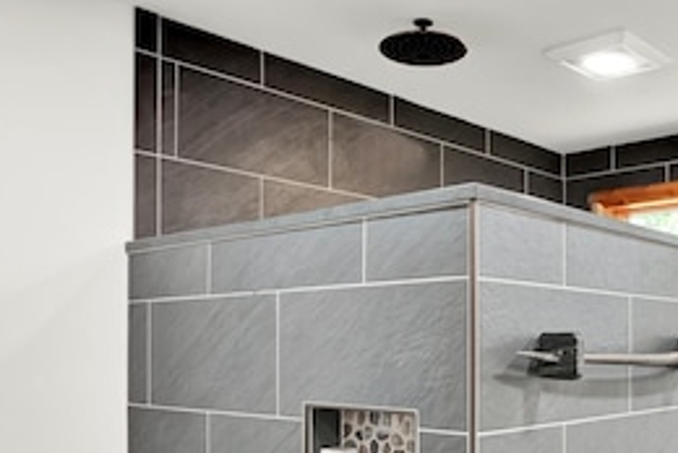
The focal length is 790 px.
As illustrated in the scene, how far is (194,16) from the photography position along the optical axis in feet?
9.71

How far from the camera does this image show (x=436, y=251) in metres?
1.69

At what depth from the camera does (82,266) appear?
2.66 m

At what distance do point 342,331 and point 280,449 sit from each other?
1.28 ft

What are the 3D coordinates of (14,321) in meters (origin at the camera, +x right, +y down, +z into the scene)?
(-0.89, 0.29, 2.52)

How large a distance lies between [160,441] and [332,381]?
2.76 feet

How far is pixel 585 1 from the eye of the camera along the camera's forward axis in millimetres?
2577

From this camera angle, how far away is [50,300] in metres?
2.59

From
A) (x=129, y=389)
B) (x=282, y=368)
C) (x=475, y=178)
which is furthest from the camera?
(x=475, y=178)

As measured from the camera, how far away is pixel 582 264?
187 centimetres

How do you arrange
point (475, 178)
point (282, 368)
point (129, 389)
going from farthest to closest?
point (475, 178) → point (129, 389) → point (282, 368)

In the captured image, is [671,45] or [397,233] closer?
[397,233]

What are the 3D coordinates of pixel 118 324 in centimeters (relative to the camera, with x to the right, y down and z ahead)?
(-66, 32, 270)

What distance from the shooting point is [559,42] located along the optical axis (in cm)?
292

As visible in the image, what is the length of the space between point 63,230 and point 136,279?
24cm

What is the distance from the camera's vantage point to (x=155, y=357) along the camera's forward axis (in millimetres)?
2585

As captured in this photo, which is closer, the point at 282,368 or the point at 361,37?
the point at 282,368

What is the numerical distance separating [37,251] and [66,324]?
0.23 m

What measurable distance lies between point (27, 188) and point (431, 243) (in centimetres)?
140

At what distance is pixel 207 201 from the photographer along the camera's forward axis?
9.80 feet

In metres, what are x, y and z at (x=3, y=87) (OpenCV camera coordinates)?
(-0.91, -0.37, 2.61)

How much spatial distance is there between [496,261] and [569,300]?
284mm

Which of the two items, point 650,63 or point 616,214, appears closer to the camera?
point 650,63
